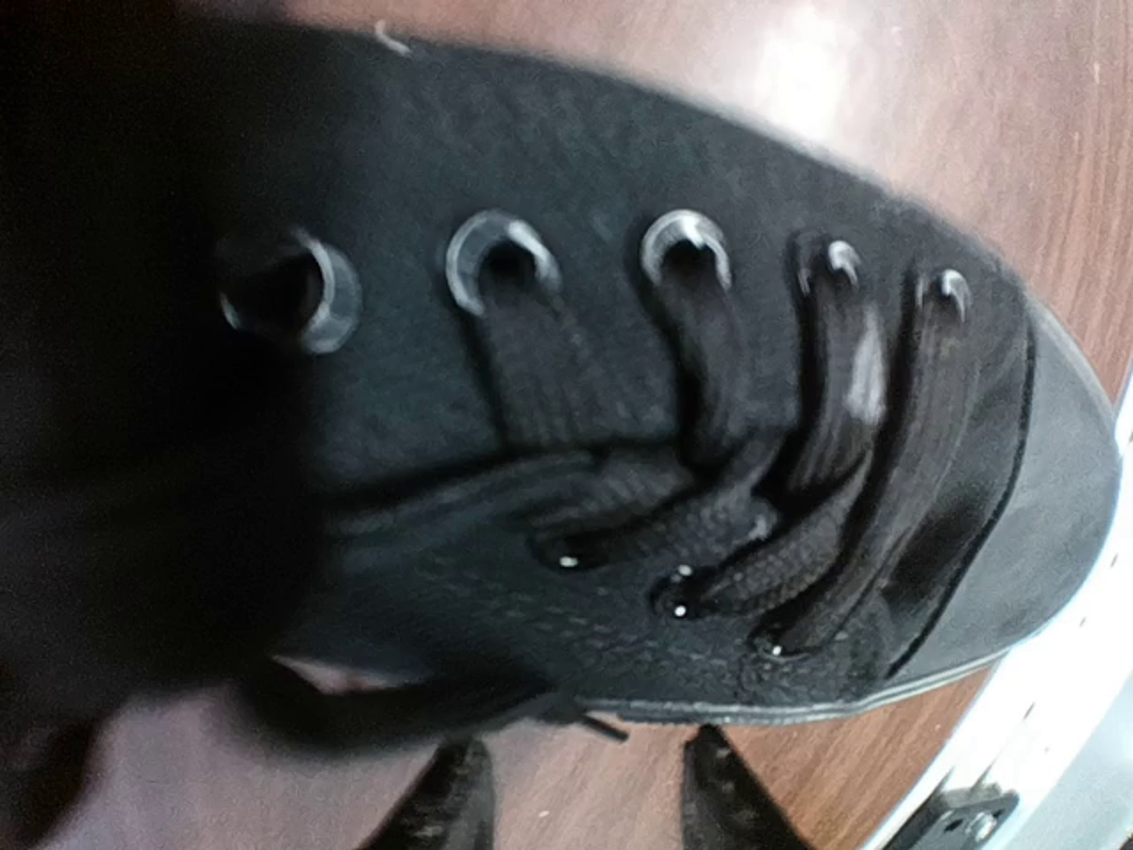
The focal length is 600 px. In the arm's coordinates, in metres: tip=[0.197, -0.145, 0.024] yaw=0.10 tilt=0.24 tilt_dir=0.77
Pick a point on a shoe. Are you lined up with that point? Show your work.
Shoe: at (691, 434)
Spot straight below the gripper: (567, 677)
Error right in the image: about 0.004 m
Error up in the image: about 0.063 m
Image right, in the arm's axes = (cos(yaw), sin(yaw)) = (cos(0.10), sin(0.10)) = (0.995, 0.100)
Image up, in the arm's axes = (-sin(yaw), cos(yaw)) = (-0.100, 0.995)
Move = error right * image right + error up * image up = 0.004 * (0.995, 0.100) + 0.063 * (-0.100, 0.995) = (-0.002, 0.063) m
Target = tip + move = (0.197, -0.145) + (-0.002, 0.063) = (0.195, -0.082) m
Length of the move = sqrt((-0.002)^2 + 0.063^2) = 0.063 m
Lined up (within 0.02 m)? 0.063 >= 0.02, so no
